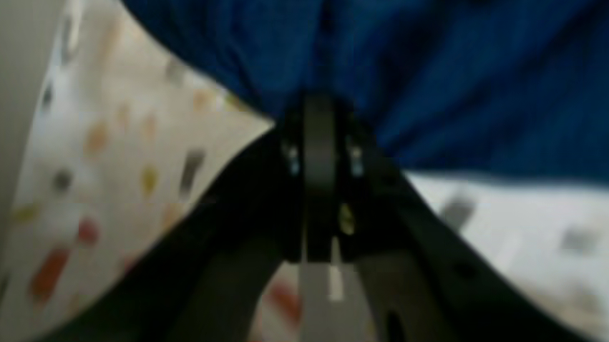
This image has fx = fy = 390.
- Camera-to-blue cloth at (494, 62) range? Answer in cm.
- 10.5 centimetres
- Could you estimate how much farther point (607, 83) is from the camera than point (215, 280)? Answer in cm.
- 2.6 centimetres
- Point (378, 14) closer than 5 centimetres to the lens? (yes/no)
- no
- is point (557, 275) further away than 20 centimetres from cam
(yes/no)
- no
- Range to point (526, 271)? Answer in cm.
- 10.1 centimetres
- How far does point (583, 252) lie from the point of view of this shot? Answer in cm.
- 9.6 centimetres
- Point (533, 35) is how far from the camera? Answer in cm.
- 10.1 centimetres
